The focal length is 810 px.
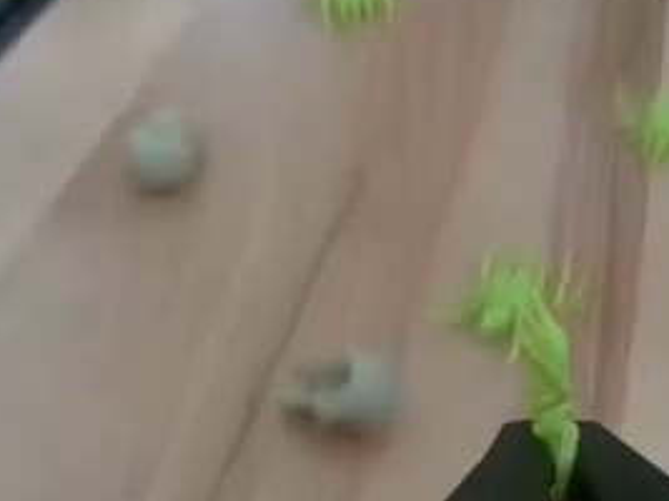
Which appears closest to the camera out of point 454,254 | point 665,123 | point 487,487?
point 487,487

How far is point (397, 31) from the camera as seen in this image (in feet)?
0.814

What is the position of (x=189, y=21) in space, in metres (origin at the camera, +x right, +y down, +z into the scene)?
(-0.042, -0.068, 0.259)

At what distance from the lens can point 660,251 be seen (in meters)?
0.181

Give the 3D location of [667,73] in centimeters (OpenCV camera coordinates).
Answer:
(9.6, -5.1, 22.6)

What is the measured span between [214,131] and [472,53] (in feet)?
0.254

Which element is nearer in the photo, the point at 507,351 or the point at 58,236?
the point at 507,351

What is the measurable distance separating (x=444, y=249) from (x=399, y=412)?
1.76 inches

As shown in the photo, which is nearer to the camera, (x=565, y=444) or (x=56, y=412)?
(x=565, y=444)

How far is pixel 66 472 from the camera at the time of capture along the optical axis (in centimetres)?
15.9

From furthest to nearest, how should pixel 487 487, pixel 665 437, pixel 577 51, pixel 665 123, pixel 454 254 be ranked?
pixel 577 51 > pixel 665 123 > pixel 454 254 > pixel 665 437 > pixel 487 487

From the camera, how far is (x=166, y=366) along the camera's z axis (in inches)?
6.82

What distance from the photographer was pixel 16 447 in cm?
16.4

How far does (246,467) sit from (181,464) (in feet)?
0.041

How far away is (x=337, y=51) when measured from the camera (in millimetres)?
244

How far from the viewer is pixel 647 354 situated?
16.2 centimetres

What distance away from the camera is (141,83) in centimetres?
24.0

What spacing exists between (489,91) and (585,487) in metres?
0.162

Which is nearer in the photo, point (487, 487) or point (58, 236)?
point (487, 487)

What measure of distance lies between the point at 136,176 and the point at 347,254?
58 mm

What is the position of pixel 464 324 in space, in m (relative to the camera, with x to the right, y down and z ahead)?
(0.028, 0.016, 0.173)

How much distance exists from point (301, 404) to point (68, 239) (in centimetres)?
7.6

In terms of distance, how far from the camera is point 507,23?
0.811 ft
